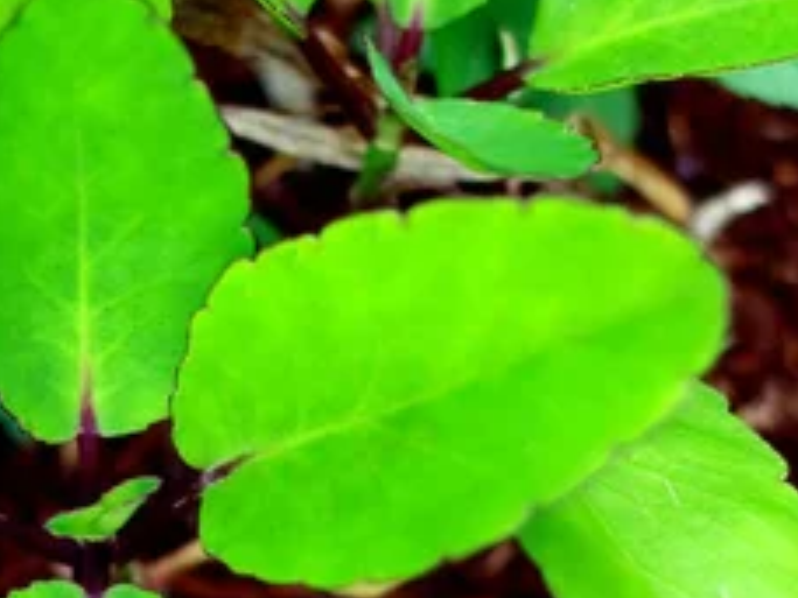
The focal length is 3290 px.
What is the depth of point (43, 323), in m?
0.448
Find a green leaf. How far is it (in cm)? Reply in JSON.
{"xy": [428, 382], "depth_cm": 41.4}
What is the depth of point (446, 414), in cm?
41.3
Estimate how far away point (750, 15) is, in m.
0.461
